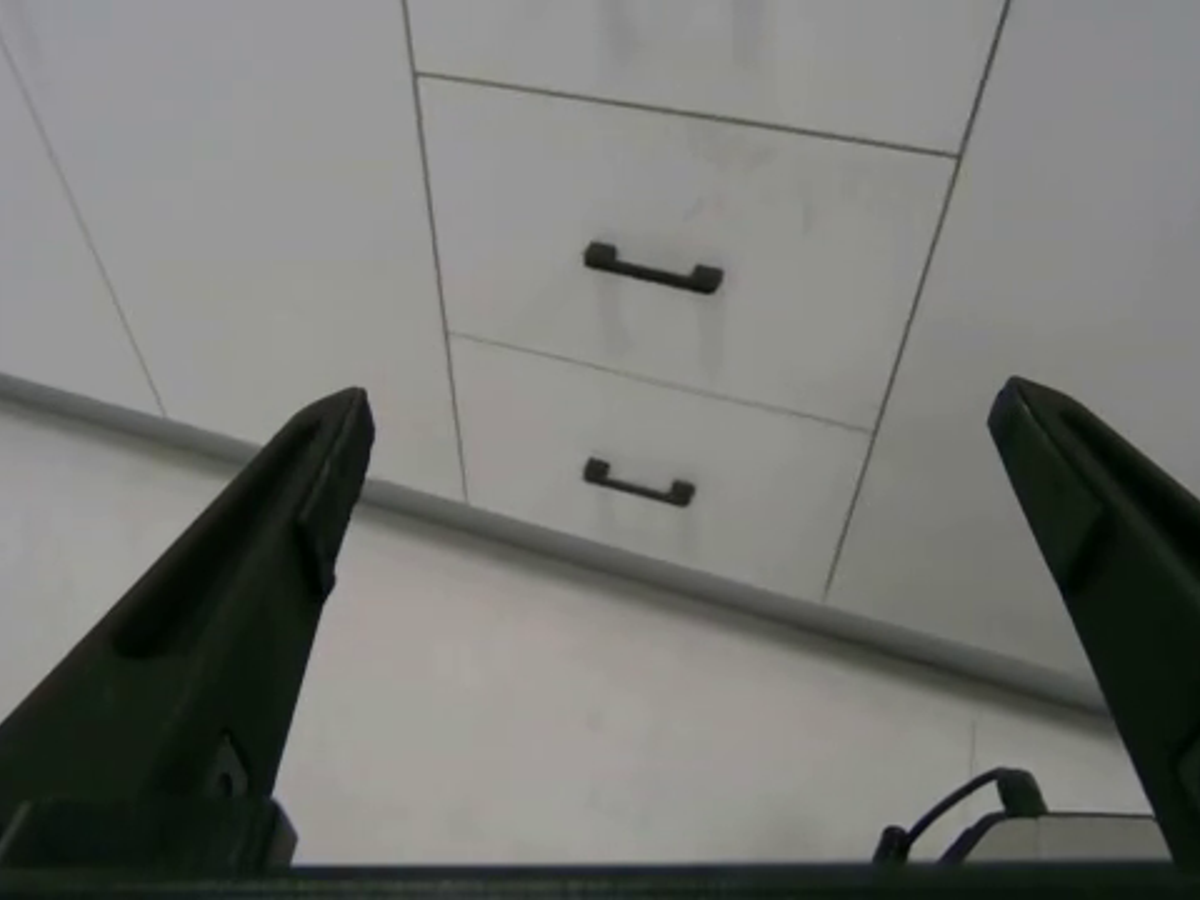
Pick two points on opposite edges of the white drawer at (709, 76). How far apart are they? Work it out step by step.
Actual size ~ 33.2 cm
Edge pixels: (463, 76), (981, 76)
Size in pixels = 981 - 463 = 518 px
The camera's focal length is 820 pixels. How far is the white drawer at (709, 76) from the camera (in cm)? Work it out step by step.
Depth = focal length * actual size / size in pixels = 820 * 33.2 / 518 = 52.6 cm
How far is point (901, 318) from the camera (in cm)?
57.4
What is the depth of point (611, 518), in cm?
78.4
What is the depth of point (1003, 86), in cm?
46.8
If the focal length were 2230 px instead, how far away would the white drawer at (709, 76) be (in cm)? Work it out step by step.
Depth = focal length * actual size / size in pixels = 2230 * 33.2 / 518 = 142.9 cm
